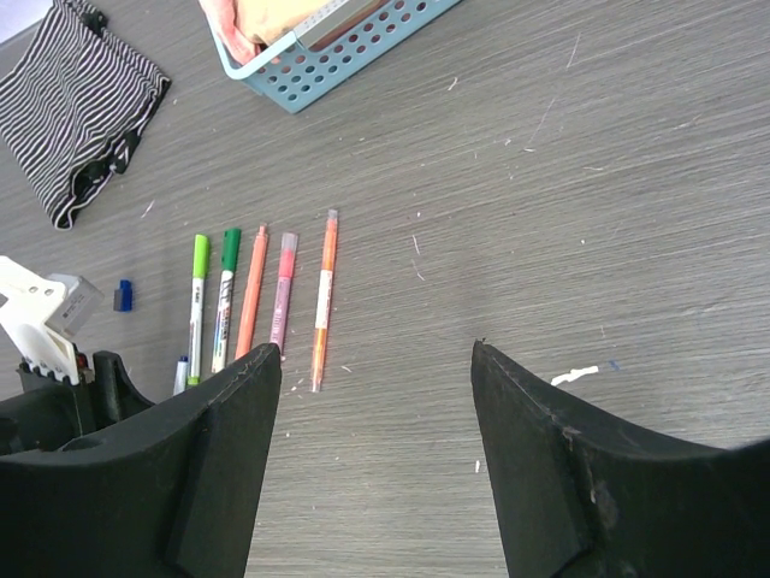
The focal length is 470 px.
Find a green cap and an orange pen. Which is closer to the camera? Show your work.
Green cap: at (234, 234), depth ≈ 44.1 cm
Orange pen: at (330, 243), depth ≈ 40.0 cm
Comparison: 40.0 < 44.1
Closer to the camera: orange pen
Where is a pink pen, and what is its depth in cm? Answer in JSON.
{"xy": [290, 240], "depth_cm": 41.4}
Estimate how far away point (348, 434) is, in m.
0.373
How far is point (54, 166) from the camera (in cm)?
56.6
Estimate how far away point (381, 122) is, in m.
0.405
